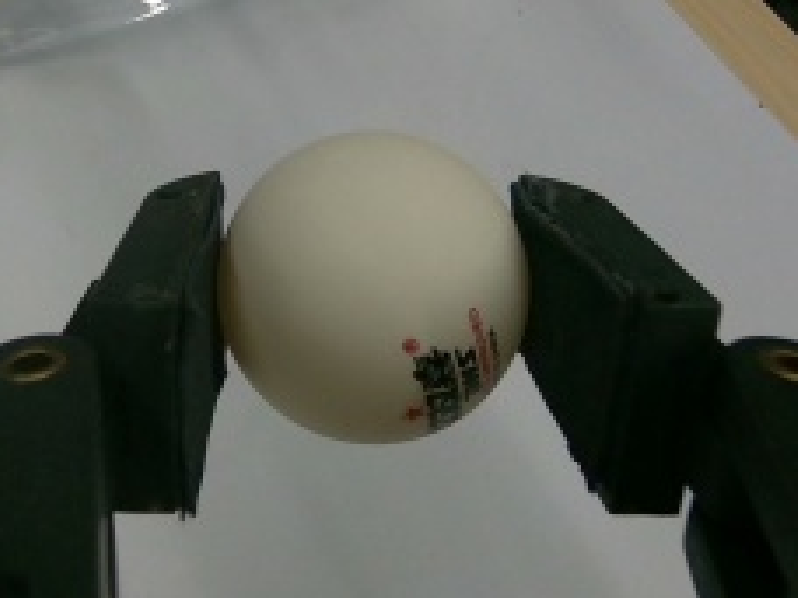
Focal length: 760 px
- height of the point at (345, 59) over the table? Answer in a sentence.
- It's 0.0cm up.
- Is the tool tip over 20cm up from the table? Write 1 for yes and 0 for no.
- 0
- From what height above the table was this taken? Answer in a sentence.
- It's 21.7cm up.
